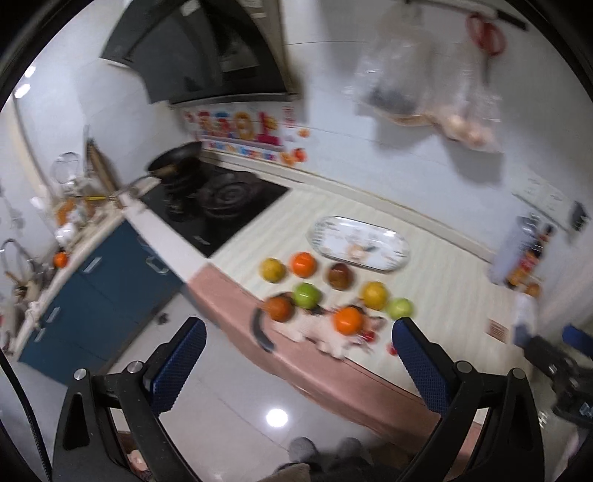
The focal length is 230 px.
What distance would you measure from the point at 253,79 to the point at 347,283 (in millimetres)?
654

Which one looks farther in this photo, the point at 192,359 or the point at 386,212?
the point at 386,212

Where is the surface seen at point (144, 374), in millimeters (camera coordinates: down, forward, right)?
(48, 65, -60)

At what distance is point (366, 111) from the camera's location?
529mm

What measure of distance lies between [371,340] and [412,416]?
0.204 meters

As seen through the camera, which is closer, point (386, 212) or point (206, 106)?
point (386, 212)

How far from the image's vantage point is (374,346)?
45.0cm

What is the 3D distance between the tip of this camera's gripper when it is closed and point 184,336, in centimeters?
6.6

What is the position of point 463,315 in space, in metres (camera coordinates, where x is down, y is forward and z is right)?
(0.165, 0.461, 0.428)

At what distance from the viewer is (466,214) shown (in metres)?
0.536

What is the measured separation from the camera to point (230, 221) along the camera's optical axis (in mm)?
744

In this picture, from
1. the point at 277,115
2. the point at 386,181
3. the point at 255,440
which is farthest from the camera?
the point at 255,440

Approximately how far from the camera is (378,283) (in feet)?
1.611

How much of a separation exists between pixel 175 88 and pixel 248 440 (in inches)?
63.96

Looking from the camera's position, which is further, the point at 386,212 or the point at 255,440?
the point at 255,440

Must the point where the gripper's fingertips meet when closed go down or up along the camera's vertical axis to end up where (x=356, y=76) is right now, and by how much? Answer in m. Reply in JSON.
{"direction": "up", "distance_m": 0.403}

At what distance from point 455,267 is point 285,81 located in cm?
72.3

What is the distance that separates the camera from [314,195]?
0.807m

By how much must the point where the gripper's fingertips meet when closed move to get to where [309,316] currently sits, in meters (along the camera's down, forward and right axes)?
(0.113, 0.381, 0.027)

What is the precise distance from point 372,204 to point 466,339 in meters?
0.517

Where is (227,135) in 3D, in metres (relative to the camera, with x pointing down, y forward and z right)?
(-0.554, 0.946, -0.335)

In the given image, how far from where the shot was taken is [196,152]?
88.3cm

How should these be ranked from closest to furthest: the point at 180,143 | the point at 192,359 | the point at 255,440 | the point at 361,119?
the point at 192,359 → the point at 361,119 → the point at 255,440 → the point at 180,143

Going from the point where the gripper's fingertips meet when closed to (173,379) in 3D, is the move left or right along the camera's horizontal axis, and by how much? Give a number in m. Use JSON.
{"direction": "left", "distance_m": 0.053}

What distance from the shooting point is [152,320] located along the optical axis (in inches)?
52.99

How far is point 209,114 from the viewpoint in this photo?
0.909m

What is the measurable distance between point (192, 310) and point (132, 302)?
43.1cm
